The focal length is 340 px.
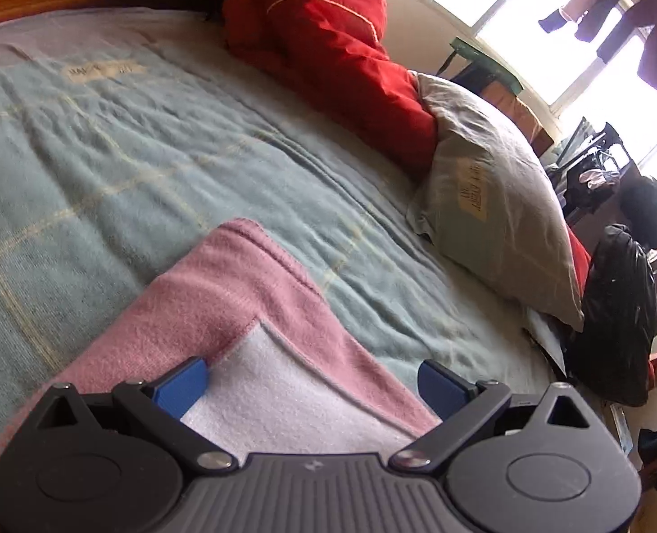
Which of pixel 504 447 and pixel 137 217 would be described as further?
pixel 137 217

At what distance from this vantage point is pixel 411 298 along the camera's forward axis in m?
0.360

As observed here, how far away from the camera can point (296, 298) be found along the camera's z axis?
0.196m

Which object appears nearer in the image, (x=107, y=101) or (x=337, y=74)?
(x=107, y=101)

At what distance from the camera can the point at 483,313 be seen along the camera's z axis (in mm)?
460

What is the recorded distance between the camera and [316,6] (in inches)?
19.62

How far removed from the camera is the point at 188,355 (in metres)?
0.133

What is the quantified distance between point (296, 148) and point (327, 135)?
0.113 meters

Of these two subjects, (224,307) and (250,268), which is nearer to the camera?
(224,307)

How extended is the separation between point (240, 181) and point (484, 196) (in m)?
0.393

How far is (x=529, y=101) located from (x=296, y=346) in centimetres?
247.1

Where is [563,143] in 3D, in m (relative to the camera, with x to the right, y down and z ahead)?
(1.506, -0.804, 1.667)

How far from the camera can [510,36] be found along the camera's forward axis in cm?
165.0

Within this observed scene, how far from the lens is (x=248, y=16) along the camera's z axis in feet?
1.675

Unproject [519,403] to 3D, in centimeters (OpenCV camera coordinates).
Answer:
(5.7, 3.9, 8.2)

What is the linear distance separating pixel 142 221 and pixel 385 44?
226.2 centimetres

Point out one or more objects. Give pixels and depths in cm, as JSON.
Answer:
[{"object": "folded pink-and-white garment", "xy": [245, 321], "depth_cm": 15.6}, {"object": "grey pillow", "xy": [497, 195], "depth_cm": 50.9}, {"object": "pale green blanket", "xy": [115, 159], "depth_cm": 22.7}]

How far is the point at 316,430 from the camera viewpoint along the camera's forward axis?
150mm
